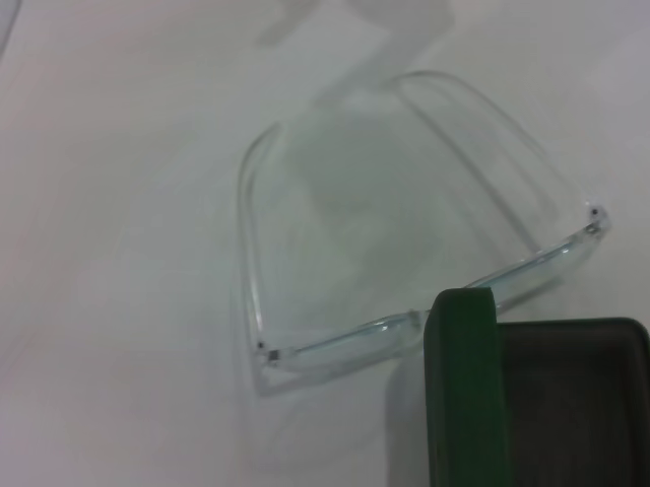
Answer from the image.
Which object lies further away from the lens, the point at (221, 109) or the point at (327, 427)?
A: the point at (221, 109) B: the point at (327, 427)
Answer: A
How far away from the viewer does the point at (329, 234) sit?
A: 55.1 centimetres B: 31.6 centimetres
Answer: B
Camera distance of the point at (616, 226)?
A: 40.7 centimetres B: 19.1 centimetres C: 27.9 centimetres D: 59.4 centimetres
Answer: C
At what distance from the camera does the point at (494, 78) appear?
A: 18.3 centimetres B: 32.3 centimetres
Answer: B
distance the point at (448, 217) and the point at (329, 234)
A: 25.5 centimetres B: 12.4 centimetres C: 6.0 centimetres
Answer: C
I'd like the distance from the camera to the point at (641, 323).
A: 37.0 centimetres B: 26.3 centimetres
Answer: B
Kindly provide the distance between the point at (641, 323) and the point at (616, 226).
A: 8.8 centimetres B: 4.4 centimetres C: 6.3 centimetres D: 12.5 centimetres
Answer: B
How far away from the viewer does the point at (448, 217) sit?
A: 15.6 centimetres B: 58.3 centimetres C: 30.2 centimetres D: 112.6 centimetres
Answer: C
